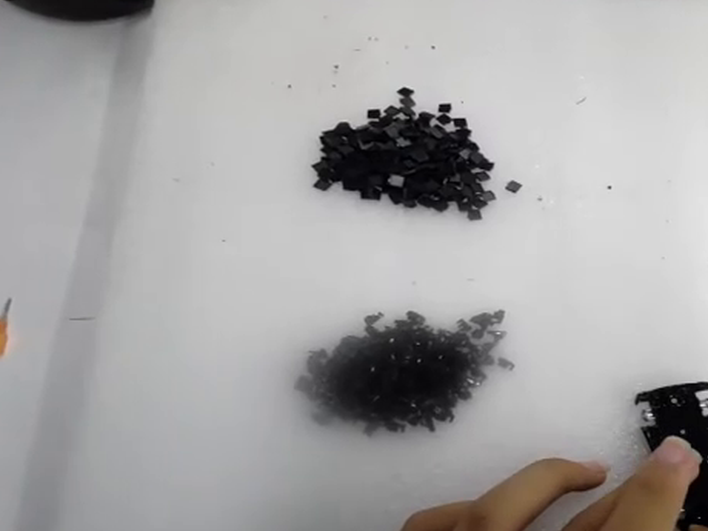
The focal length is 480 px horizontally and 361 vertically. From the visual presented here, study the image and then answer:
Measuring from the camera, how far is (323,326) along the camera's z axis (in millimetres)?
203

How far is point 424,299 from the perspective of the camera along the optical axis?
197 mm

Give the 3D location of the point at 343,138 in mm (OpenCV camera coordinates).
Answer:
(-2, -69, 231)

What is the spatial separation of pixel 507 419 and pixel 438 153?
0.14 metres

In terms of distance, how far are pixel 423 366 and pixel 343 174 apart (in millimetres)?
112

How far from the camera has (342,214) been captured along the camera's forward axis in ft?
0.73

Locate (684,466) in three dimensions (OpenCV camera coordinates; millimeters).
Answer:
(89, 77, 109)

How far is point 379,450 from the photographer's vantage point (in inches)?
6.98

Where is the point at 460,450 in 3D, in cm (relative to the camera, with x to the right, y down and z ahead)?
(3.4, 8.9, 16.8)

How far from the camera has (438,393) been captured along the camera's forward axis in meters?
0.18

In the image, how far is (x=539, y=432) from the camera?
0.16 m

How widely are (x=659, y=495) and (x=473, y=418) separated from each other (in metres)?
0.08

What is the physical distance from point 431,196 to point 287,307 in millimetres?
81

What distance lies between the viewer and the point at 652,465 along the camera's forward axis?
0.367 feet

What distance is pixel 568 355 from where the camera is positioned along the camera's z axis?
0.17 metres

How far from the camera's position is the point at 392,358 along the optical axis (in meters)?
0.18
